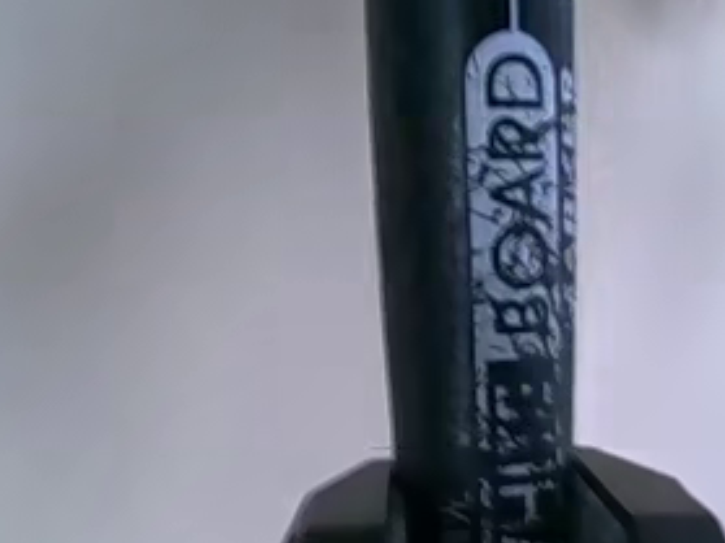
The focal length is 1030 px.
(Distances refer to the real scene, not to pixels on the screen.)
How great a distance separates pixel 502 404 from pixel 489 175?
0.062ft

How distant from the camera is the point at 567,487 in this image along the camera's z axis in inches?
3.45

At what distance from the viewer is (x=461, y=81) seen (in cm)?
8.4

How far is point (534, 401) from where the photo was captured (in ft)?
0.281

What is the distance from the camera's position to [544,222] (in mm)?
85

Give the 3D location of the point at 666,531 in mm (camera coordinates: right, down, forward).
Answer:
(23, 20, 75)

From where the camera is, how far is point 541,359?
86 millimetres

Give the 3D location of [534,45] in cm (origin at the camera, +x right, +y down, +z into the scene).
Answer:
(1.4, -1.8, 8.5)

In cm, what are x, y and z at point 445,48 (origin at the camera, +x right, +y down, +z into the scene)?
(0.7, -1.8, 8.4)

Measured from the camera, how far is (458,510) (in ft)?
0.283

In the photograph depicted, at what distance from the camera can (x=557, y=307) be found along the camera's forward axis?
0.086 m

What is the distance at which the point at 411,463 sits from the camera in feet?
0.291

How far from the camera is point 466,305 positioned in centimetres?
8.5
